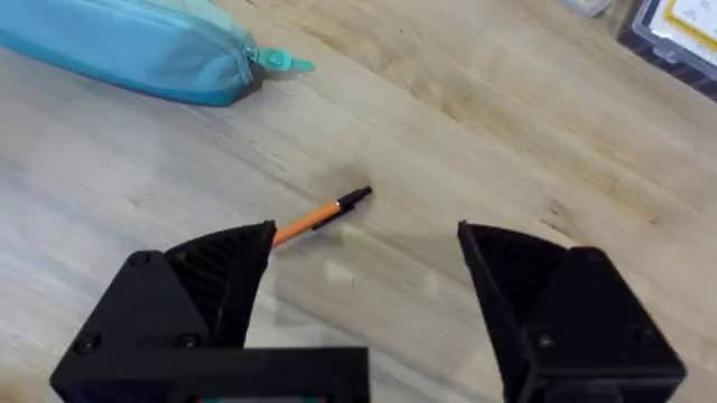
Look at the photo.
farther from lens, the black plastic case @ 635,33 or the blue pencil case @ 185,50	The black plastic case.
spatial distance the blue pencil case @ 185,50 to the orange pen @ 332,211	7 inches.
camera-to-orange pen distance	14 inches.
